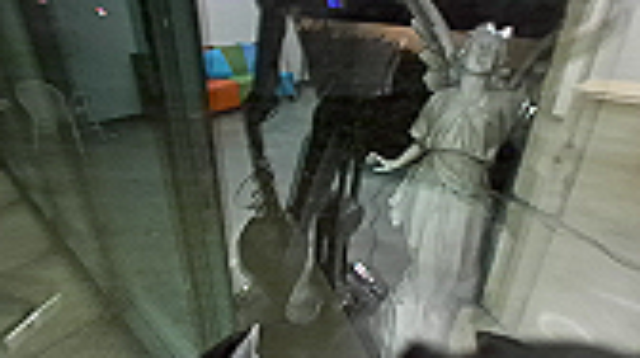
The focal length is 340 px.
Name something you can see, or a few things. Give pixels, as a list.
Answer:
- glass pane (177,173)

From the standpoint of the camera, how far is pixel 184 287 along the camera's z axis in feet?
3.016
